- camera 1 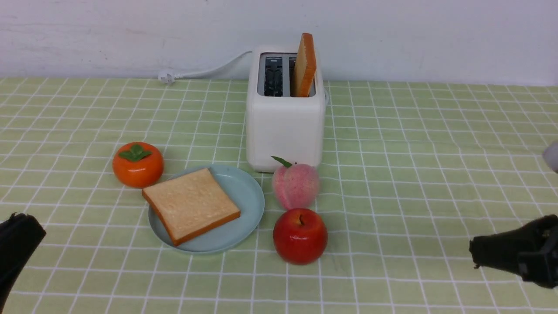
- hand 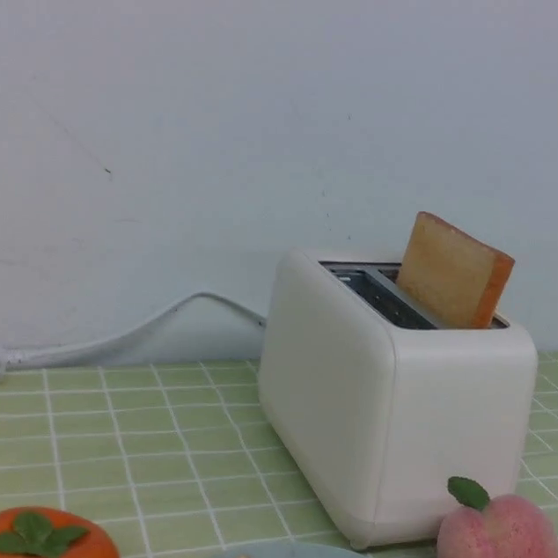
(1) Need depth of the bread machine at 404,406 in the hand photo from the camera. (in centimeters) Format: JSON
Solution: {"estimate_cm": 49.9}
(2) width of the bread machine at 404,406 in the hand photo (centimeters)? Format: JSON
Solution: {"estimate_cm": 16.6}
